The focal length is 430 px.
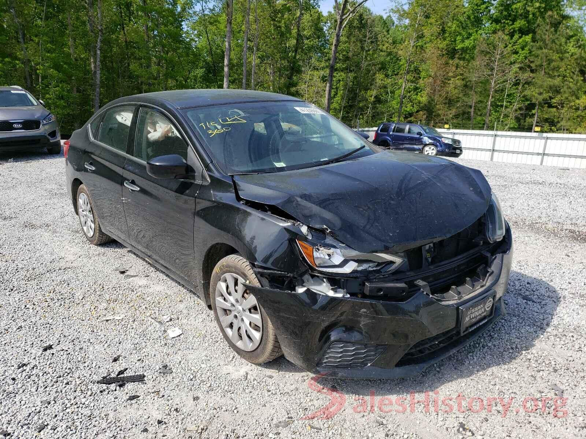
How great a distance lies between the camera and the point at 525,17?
5003 centimetres

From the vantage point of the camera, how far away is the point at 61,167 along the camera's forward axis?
11.3 metres

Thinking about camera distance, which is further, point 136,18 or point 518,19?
point 518,19

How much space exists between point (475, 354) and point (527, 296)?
122cm

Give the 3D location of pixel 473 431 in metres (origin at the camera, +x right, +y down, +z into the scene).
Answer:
(0.96, 1.13, 2.32)

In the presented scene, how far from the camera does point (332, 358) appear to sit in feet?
8.05

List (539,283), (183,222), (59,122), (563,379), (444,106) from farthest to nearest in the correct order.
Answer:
1. (444,106)
2. (59,122)
3. (539,283)
4. (183,222)
5. (563,379)

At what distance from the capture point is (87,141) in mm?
4996

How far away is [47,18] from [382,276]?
38117mm

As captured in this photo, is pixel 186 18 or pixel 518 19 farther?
pixel 518 19

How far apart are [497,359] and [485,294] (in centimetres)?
59

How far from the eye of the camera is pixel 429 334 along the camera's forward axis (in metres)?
2.44

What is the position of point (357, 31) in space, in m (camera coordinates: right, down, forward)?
(7.25, -21.14, 48.78)

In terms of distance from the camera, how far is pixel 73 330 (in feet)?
11.3

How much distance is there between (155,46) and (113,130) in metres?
30.6

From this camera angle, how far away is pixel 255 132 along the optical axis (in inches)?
139

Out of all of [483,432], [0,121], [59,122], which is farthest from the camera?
[59,122]

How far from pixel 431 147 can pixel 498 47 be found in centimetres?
2612

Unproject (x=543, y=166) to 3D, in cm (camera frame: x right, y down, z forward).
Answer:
(858, -181, 1488)

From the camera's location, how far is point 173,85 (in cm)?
3838

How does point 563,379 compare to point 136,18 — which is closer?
point 563,379

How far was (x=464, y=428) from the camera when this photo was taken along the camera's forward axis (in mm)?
2340

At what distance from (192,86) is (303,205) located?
47.8m
